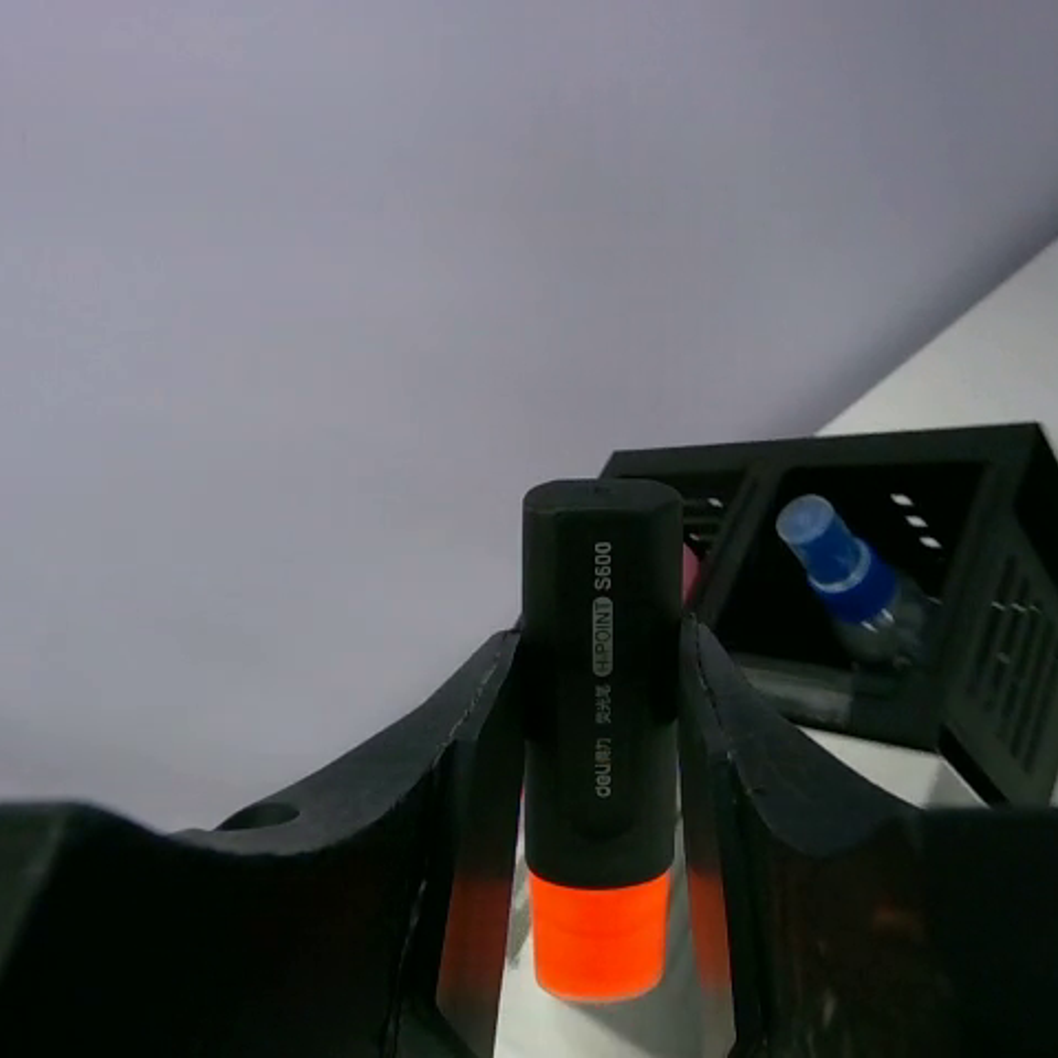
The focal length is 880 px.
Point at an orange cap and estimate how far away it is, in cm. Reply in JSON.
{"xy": [598, 937], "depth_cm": 15.8}
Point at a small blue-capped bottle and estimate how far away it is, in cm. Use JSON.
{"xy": [878, 607], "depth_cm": 26.9}
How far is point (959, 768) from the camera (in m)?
0.256
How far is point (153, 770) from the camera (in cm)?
56.2
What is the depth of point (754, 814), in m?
0.072
